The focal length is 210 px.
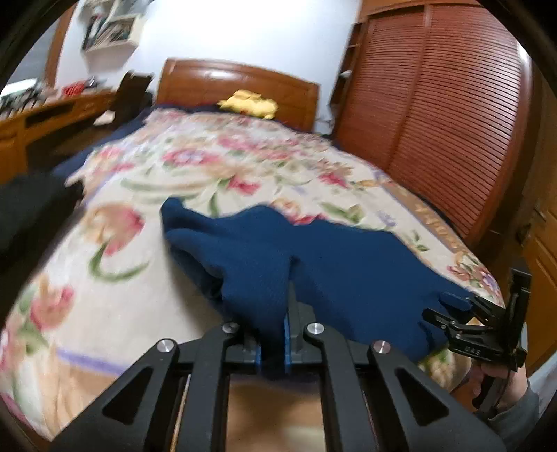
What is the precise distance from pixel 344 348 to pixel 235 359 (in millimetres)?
38

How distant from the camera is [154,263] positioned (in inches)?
10.63

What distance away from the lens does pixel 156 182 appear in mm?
459

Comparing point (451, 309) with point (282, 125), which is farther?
point (282, 125)

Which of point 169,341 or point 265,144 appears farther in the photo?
point 265,144

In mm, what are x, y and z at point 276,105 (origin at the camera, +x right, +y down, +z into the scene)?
(1, -1111, 1667)

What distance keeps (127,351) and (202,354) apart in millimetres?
172

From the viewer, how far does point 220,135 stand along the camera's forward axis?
1.034 metres

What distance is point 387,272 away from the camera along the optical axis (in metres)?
0.307

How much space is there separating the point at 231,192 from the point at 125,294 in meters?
0.353

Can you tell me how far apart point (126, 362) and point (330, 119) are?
234.5 centimetres

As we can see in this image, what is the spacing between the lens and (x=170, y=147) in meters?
0.698

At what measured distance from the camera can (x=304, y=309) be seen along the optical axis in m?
0.088

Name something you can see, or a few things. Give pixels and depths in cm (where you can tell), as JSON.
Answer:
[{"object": "black bag", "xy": [28, 209]}, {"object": "wooden headboard", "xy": [236, 87], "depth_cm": 150.4}, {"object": "yellow plush toy", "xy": [249, 103], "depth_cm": 144.3}]

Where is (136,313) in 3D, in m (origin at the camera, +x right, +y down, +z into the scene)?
(-0.162, 0.096, 0.195)

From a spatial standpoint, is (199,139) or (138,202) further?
(199,139)

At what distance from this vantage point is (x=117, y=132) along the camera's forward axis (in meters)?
0.778

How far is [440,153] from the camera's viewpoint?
2.503 feet
